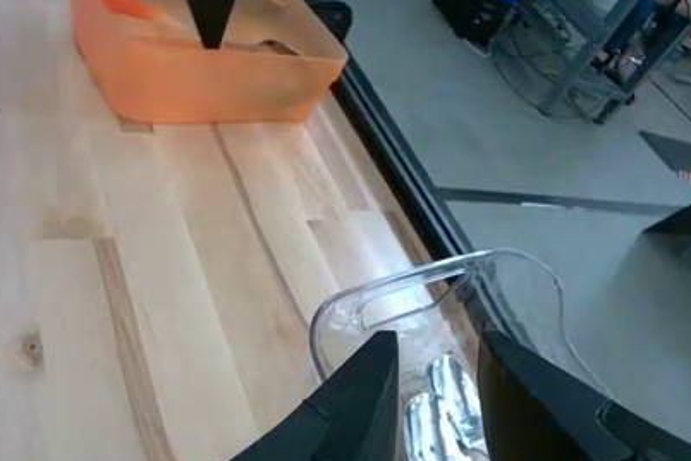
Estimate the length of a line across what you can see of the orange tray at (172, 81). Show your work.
Actual size ~ 19.9 cm
Edges: (74, 37), (345, 62)
Apparent size = sqrt((345 - 74)**2 + (62 - 37)**2) = 272 px
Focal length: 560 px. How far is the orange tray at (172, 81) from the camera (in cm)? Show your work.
Distance = focal length * actual size / apparent size = 560 * 19.9 / 272 = 41.0 cm
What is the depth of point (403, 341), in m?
0.376
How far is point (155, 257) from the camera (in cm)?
32.9
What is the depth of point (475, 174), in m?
2.413
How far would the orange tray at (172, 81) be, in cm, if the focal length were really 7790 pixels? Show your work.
Distance = focal length * actual size / apparent size = 7790 * 19.9 / 272 = 569.9 cm
